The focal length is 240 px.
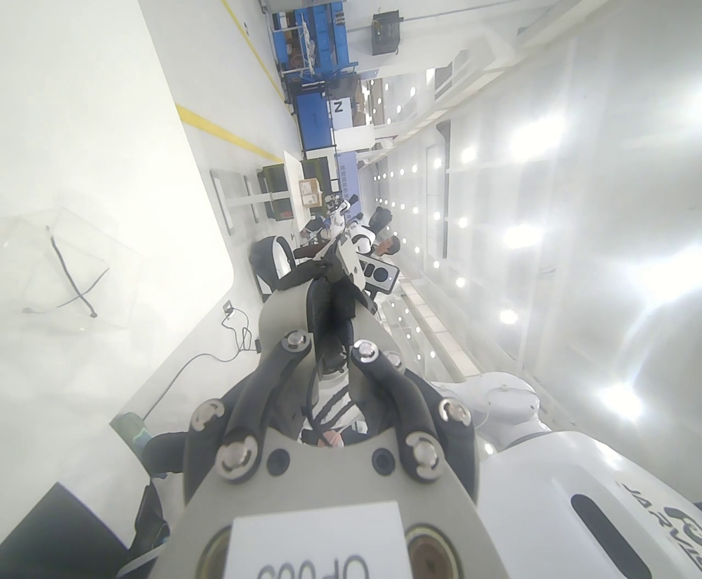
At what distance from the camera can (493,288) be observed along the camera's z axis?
4.626 metres

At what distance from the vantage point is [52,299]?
0.234 meters

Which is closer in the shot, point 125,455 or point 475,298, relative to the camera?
point 125,455

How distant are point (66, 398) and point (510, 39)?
638.9cm

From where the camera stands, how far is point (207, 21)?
2.139 m

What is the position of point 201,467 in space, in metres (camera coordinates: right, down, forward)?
(-0.035, 0.046, 0.063)

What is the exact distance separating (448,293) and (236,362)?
5259 mm

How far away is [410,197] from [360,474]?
24.378 feet

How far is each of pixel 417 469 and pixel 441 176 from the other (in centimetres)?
680.9

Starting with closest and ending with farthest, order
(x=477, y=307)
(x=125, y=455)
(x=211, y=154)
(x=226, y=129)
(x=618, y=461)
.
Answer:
(x=618, y=461)
(x=125, y=455)
(x=211, y=154)
(x=226, y=129)
(x=477, y=307)

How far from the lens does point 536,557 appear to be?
255mm

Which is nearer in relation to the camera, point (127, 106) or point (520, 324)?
point (127, 106)

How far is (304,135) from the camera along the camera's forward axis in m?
5.441

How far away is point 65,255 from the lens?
250mm

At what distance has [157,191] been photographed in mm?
392

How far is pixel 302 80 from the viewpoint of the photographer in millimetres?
4848

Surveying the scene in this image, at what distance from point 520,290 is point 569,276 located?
728 millimetres

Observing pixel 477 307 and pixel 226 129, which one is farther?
pixel 477 307

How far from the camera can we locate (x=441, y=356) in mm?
5508

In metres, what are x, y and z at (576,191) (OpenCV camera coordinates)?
(3.294, -1.328, 3.379)

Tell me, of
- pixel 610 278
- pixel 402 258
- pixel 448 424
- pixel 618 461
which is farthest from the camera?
pixel 402 258

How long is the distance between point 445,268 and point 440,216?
4.147 feet

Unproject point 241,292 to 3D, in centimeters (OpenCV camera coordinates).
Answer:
(-83.3, 4.0, 210.7)
